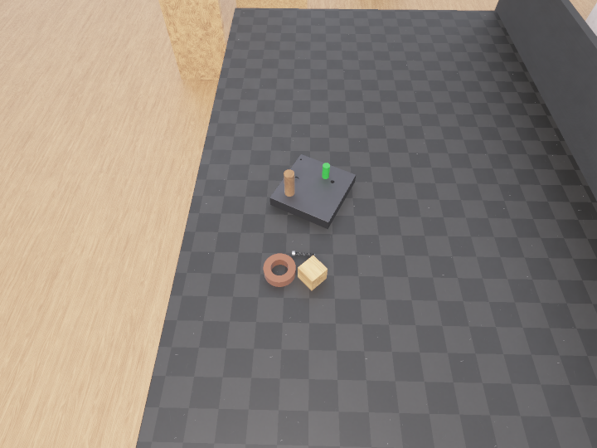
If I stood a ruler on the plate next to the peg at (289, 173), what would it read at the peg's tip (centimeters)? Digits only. 5.7
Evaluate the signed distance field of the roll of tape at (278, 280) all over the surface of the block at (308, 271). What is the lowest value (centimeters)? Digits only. 0.5
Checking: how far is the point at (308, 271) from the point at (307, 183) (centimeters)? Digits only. 20.9
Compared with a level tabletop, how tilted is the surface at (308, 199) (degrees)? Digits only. 0
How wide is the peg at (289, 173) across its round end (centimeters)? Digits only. 2.1
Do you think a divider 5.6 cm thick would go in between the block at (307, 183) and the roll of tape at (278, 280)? yep
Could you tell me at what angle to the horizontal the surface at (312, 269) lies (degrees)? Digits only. 0
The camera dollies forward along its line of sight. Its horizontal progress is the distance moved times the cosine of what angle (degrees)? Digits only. 56
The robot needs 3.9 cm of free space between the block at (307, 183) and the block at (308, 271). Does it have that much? yep
